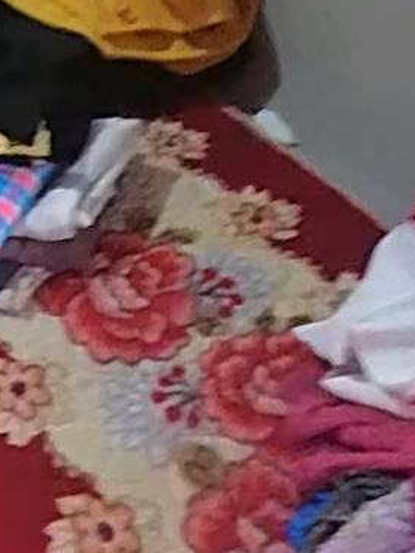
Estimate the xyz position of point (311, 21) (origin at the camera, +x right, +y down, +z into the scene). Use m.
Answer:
(0.108, -0.265, 0.894)

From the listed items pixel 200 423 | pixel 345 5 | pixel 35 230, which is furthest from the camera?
pixel 345 5

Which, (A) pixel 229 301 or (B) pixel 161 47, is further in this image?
(B) pixel 161 47

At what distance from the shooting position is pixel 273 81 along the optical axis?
95.6cm

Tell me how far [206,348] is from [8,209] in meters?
0.21

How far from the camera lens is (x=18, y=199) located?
0.78 meters

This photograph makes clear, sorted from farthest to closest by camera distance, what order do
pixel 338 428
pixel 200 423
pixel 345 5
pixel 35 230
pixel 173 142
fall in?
pixel 173 142 > pixel 345 5 > pixel 35 230 > pixel 200 423 > pixel 338 428

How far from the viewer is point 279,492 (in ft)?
2.15

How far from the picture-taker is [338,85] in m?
0.90

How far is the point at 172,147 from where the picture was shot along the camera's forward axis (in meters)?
0.94

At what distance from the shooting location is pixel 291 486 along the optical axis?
65.4 centimetres

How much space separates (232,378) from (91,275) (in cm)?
17.4

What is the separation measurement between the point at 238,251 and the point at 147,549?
0.982 ft

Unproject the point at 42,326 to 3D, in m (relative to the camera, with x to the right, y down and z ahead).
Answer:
(-0.141, 0.042, 0.759)

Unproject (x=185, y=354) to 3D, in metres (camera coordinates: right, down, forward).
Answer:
(-0.018, 0.064, 0.745)

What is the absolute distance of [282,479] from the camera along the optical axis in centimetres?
65.9

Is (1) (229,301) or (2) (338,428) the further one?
(1) (229,301)

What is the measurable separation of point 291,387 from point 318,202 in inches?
8.85

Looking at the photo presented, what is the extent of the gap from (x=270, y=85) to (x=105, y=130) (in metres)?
0.21

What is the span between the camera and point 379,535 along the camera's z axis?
523 millimetres

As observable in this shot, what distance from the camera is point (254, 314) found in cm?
77.4

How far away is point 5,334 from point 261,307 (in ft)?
0.73

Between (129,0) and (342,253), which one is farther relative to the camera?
(129,0)
